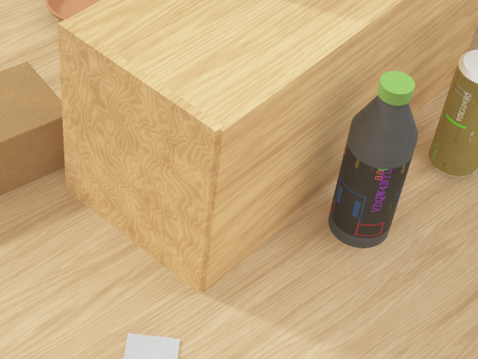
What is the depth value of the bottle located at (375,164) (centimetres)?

The depth of the bottle located at (375,164) is 89.3cm.

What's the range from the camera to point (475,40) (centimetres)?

The estimated depth of point (475,40) from the camera is 121.6cm.

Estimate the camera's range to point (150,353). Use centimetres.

From the viewpoint of this photo, point (150,353) is 87.0cm away.

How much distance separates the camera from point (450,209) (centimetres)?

Point (450,209) lies at roughly 102.2cm from the camera.

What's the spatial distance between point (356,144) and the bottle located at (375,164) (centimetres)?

Point (356,144) and the bottle located at (375,164) sit about 2.4cm from each other.

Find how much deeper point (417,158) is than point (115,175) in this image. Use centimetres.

The front-to-back separation from point (115,175) back to point (417,158) is 15.7cm.

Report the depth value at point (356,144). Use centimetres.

The distance between the lens and point (356,144) is 89.3cm.

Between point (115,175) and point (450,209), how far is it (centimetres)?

The distance separating point (450,209) and point (115,175) is roughly 34.5cm.

